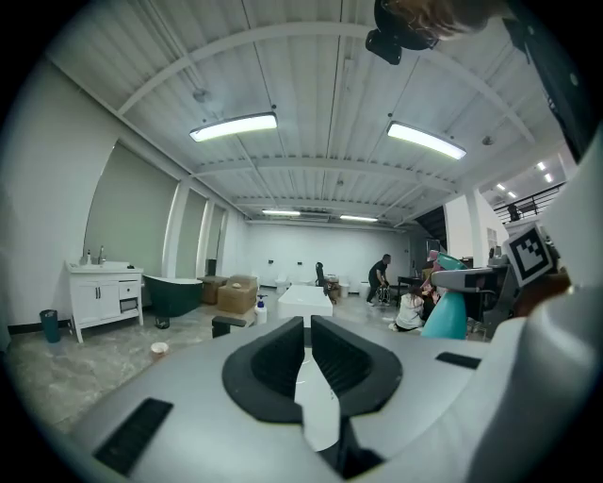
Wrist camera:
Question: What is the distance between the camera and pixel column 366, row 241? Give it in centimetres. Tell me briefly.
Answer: The depth of pixel column 366, row 241 is 449.8 cm.

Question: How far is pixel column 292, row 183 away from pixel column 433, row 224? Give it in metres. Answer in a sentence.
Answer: The direct distance between pixel column 292, row 183 and pixel column 433, row 224 works out to 4.201 m.

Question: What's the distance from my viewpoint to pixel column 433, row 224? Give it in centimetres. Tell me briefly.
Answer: Pixel column 433, row 224 is at a depth of 332.9 cm.

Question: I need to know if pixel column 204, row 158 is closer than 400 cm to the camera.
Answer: Yes.

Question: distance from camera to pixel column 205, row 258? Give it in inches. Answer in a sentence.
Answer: From the lens, pixel column 205, row 258 is about 126.4 in away.

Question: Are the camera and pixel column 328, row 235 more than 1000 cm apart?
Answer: No.

